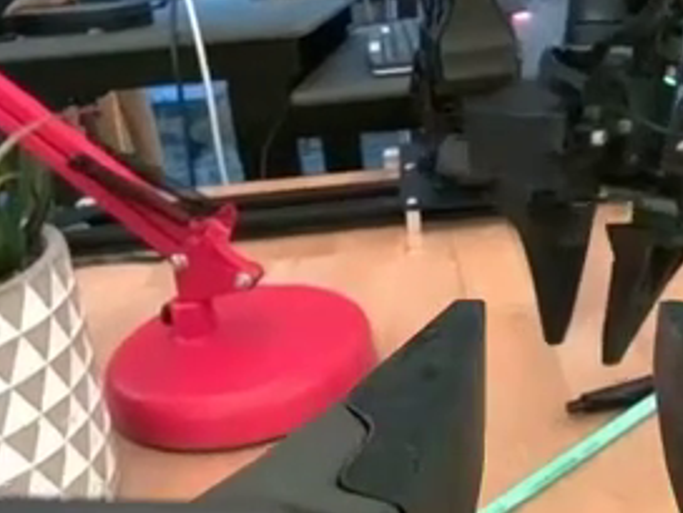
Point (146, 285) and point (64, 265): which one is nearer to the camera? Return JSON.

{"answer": "point (64, 265)"}

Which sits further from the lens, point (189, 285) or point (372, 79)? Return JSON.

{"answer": "point (372, 79)"}

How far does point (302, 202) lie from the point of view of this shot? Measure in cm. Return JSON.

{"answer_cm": 76}

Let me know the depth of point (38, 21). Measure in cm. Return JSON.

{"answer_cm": 111}

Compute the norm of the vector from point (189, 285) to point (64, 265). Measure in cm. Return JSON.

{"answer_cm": 12}

